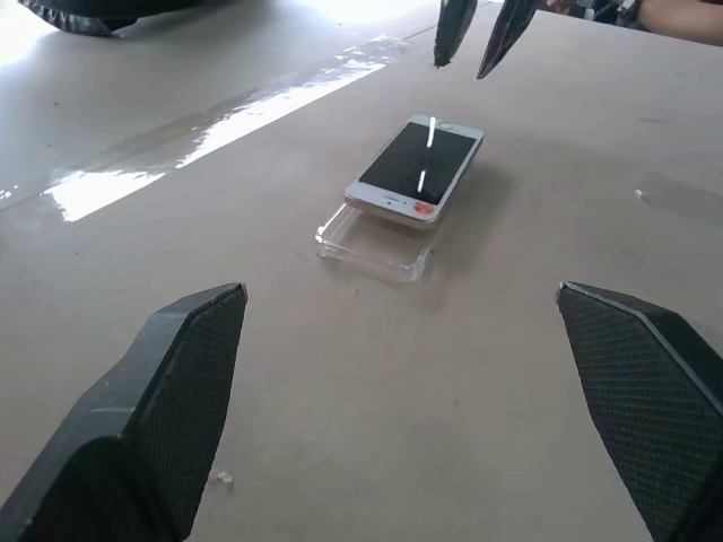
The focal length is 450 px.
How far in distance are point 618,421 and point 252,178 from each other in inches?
9.19

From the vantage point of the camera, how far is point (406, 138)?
297mm

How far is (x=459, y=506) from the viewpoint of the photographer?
13.6 centimetres

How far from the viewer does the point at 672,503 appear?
6.4cm

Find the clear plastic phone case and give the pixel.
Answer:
[375, 238]

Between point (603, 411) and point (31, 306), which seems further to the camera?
point (31, 306)

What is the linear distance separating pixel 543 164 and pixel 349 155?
13.5cm

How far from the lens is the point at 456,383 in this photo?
0.172m

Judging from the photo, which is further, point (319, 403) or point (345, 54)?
point (345, 54)

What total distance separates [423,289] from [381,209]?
0.058 meters

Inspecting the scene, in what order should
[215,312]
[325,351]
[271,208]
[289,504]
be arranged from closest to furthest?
1. [215,312]
2. [289,504]
3. [325,351]
4. [271,208]

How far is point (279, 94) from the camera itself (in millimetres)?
357

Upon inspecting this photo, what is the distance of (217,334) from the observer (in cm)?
8.4

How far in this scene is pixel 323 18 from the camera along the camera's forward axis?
512 millimetres

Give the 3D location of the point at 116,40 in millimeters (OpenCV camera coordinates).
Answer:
(-236, -225, 424)

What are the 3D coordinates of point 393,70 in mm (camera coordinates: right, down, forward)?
(29, -189, 412)

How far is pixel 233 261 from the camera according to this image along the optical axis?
215mm

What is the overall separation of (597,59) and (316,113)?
0.335 meters
